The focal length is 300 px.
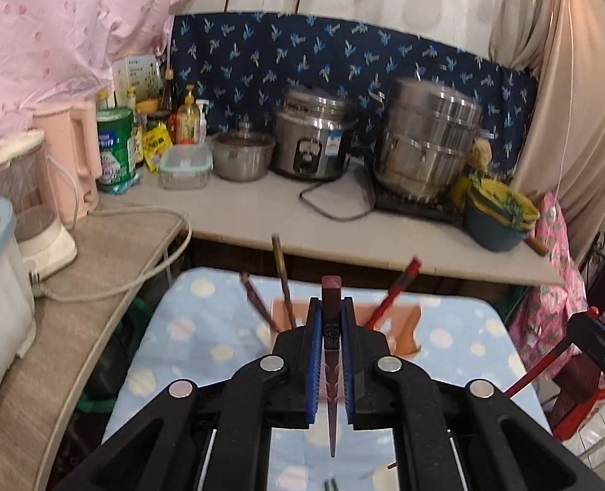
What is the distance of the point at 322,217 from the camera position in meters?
0.73

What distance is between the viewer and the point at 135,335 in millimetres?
652

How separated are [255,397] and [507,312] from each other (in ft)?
3.57

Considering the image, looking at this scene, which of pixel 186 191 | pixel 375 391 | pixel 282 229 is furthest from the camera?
pixel 186 191

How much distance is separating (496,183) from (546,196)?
399mm

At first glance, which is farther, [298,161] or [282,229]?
[298,161]

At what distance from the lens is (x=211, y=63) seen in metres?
0.93

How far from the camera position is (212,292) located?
52.8cm

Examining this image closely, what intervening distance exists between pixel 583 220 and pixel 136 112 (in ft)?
5.86

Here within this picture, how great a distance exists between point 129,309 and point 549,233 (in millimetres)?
1339

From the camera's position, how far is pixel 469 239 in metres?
0.75

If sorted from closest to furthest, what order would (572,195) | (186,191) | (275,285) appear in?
(275,285) < (186,191) < (572,195)

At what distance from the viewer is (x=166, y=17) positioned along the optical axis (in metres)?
0.73

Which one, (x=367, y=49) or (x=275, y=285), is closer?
(x=275, y=285)

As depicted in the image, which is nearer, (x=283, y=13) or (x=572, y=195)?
(x=283, y=13)

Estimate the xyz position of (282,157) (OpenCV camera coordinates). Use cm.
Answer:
(-6.0, -25.6, 84.2)

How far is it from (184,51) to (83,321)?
1.02 meters

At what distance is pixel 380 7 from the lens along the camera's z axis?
0.83 metres

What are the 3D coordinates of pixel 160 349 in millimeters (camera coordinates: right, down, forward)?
(-221, 162, 405)

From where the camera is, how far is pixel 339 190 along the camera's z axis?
0.88m

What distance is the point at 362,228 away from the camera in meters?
0.71

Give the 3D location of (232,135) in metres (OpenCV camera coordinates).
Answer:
(-0.202, -0.307, 0.791)

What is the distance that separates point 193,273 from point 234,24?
2.873ft
